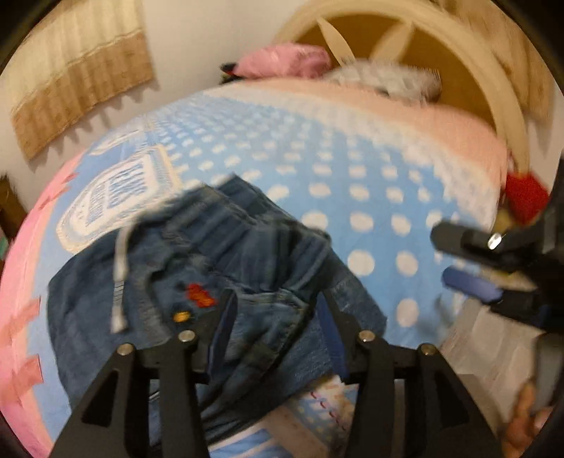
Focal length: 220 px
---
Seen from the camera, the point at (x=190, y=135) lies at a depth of 52.6 centimeters.
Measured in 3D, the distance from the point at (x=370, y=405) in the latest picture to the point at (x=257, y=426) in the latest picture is 15.8 centimeters.
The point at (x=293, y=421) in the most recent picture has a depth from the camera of 14.1 centimeters.
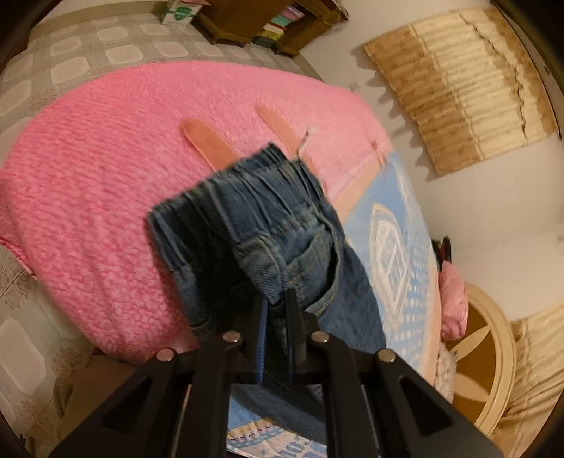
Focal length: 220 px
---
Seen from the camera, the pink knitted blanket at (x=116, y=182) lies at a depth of 14.4 centimeters.
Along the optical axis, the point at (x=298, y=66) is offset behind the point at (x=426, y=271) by 71.5 centimeters.
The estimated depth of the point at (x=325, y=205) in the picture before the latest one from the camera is 28.9 centimeters.
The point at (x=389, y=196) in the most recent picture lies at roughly 66.4 centimeters from the camera.
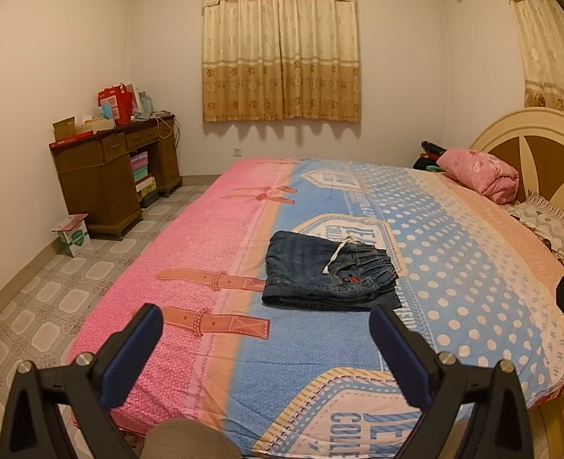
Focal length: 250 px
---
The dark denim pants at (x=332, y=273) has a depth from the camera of 56.1 centimeters.
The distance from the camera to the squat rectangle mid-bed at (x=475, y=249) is 68.9 centimeters.
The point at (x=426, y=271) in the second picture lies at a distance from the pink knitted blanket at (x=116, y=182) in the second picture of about 133.8 centimeters.
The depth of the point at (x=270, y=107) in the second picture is 28.6 centimeters.
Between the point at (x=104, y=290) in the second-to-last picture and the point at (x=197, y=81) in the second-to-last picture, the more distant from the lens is the point at (x=197, y=81) in the second-to-last picture.
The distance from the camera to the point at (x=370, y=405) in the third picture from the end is 4.2 centimeters.
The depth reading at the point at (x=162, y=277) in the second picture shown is 16.2 centimeters.
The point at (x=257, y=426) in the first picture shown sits 13.8 centimeters from the camera.
